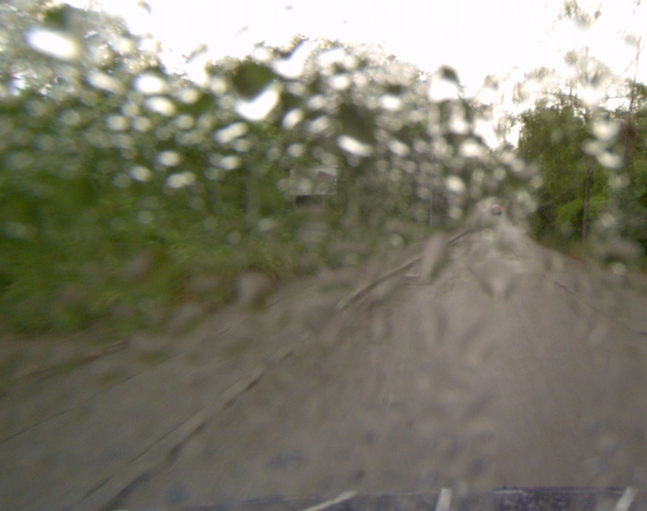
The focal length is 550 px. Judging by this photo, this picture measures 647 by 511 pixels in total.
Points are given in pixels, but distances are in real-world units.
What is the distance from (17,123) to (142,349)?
8545 millimetres

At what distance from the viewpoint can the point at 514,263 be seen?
16507mm

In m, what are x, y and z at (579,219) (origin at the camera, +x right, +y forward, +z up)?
(8.70, 17.11, 1.15)

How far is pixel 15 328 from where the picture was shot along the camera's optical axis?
7174 millimetres

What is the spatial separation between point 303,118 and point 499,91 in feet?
27.0

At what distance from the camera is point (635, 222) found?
12231 millimetres

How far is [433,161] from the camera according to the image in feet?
109

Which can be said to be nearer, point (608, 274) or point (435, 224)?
point (608, 274)

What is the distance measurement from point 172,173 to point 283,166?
3.32 metres

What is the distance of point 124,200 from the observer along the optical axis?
1084 centimetres

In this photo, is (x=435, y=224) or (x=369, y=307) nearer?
(x=369, y=307)

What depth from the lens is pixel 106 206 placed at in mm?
9988

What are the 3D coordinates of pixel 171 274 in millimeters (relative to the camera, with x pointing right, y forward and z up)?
(-1968, 8346, -238)

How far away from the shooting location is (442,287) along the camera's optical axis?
11219mm

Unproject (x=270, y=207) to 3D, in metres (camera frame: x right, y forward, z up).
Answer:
(-1.07, 13.52, 1.16)

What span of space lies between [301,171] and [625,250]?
27.3 feet

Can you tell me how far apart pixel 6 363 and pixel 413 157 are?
29132mm

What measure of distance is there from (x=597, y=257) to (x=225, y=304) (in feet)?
31.4

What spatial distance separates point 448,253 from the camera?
2096 cm

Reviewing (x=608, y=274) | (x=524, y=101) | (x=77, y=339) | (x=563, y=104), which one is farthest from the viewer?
(x=524, y=101)

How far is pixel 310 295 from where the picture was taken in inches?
396

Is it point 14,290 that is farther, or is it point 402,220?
point 402,220

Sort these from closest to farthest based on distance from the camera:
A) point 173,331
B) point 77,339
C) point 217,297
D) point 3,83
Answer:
point 77,339
point 173,331
point 217,297
point 3,83
